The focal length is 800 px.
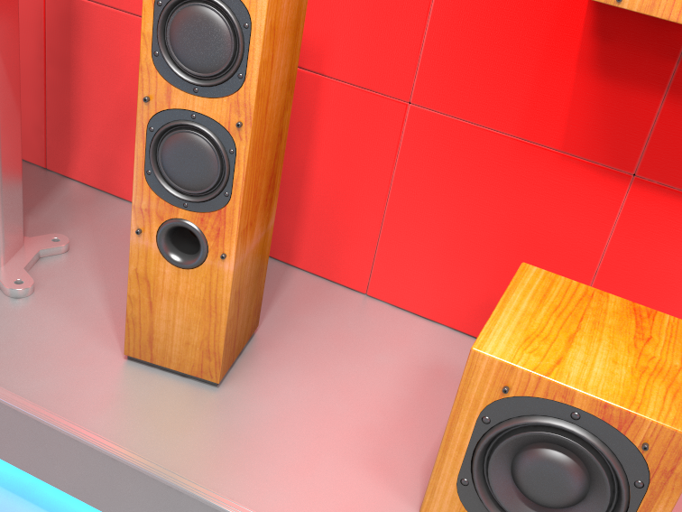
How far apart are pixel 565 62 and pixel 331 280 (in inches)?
30.7

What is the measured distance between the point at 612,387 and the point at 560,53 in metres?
0.72

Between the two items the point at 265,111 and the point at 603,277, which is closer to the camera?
the point at 265,111

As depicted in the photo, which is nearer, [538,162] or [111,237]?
[538,162]

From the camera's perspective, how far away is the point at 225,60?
1285 mm

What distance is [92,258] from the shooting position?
192cm

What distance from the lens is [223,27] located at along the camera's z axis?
126 centimetres

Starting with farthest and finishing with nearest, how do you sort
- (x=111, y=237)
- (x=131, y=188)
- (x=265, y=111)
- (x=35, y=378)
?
(x=131, y=188) → (x=111, y=237) → (x=35, y=378) → (x=265, y=111)

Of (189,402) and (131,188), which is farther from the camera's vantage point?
(131,188)

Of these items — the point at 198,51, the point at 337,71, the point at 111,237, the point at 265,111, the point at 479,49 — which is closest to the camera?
the point at 198,51

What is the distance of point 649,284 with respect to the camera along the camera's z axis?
1.68 metres

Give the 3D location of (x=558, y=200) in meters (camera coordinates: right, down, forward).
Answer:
(0.47, -0.12, 1.70)

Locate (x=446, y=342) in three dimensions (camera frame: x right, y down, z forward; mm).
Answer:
(250, 204, 1873)

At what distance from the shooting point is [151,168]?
1406mm

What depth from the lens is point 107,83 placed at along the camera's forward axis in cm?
208

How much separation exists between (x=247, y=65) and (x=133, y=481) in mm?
732

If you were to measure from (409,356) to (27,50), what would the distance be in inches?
51.0

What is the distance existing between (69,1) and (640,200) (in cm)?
146

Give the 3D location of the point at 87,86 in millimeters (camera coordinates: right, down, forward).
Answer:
(-658, -441, 2117)

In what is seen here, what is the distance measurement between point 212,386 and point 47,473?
0.34 m

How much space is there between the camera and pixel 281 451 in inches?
57.5

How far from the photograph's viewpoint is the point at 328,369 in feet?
5.58

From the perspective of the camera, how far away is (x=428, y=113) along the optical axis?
1750mm
